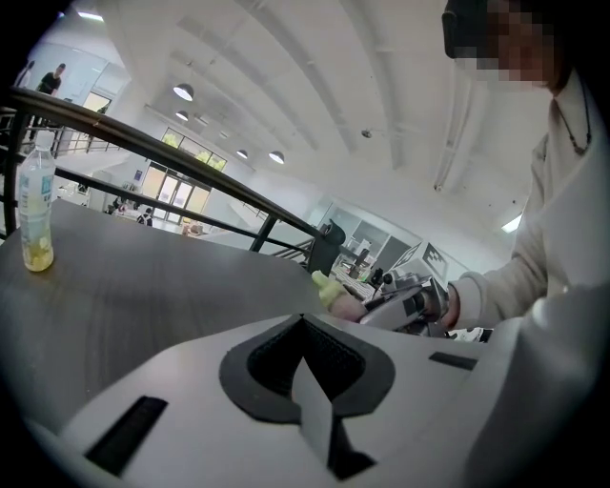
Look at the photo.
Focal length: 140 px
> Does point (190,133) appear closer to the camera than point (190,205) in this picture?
Yep
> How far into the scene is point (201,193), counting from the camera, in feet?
It's about 22.1 feet away.
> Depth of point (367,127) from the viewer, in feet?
8.8 feet from the camera.
